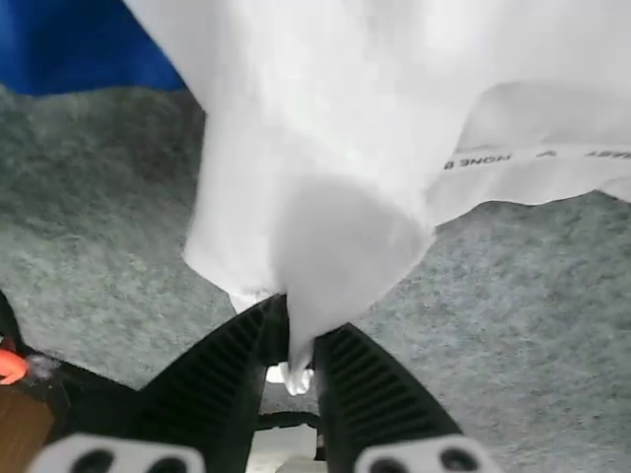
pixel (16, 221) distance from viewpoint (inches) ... 6
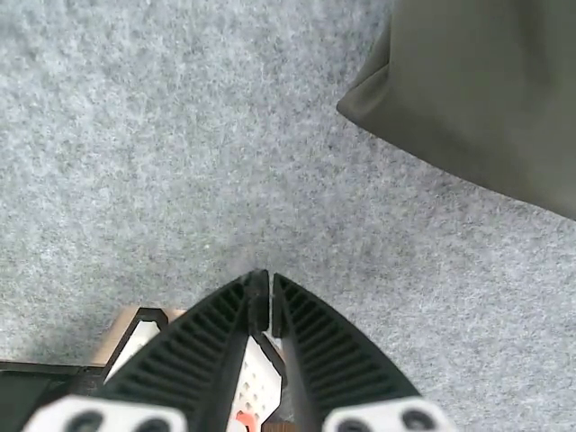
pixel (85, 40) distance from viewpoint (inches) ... 7
